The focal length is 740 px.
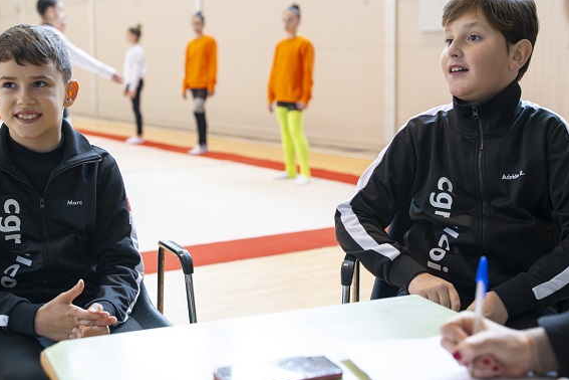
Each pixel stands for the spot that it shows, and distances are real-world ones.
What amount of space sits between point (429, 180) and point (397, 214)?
157 mm

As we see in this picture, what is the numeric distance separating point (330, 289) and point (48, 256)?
6.24 ft

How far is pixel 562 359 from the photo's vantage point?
107 cm

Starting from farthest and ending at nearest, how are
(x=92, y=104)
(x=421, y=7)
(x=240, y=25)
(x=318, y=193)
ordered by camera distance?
(x=92, y=104), (x=240, y=25), (x=421, y=7), (x=318, y=193)

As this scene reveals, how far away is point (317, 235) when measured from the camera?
4595 mm

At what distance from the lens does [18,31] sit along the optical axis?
191 centimetres

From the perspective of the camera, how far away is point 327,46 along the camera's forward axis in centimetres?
861

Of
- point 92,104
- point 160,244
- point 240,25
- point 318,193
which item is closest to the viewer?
point 160,244

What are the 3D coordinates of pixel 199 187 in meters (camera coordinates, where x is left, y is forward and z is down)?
(0.73, 6.34, -0.02)

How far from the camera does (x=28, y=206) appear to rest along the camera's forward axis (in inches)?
71.8

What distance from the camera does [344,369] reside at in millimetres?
1067

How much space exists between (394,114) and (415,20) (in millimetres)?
986

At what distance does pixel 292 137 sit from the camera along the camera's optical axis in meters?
6.46

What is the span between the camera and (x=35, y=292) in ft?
6.00

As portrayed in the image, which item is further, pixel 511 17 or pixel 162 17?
pixel 162 17

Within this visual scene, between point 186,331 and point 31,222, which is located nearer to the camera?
point 186,331

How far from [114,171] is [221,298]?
1.53 metres

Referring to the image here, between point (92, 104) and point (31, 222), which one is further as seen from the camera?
point (92, 104)

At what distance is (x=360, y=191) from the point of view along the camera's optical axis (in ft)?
6.58

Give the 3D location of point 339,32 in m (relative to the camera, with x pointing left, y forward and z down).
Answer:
(-0.63, 8.41, -1.79)

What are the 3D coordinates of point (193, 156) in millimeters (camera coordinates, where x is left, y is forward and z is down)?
(1039, 8433, -383)

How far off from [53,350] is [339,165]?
21.1ft

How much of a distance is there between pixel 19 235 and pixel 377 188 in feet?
3.02
